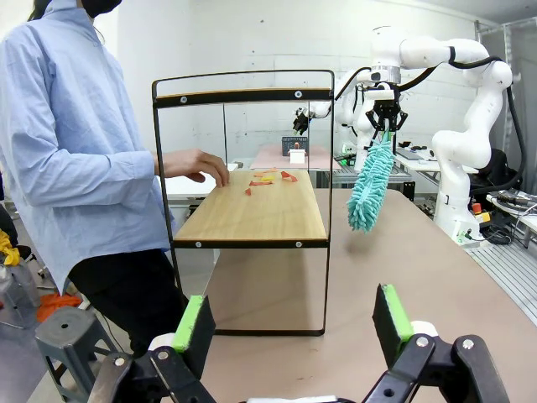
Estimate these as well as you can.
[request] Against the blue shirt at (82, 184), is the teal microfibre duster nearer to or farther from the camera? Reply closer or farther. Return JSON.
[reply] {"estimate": "farther"}
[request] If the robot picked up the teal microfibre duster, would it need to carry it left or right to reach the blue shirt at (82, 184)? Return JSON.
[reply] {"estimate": "left"}
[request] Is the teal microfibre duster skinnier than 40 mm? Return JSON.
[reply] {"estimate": false}
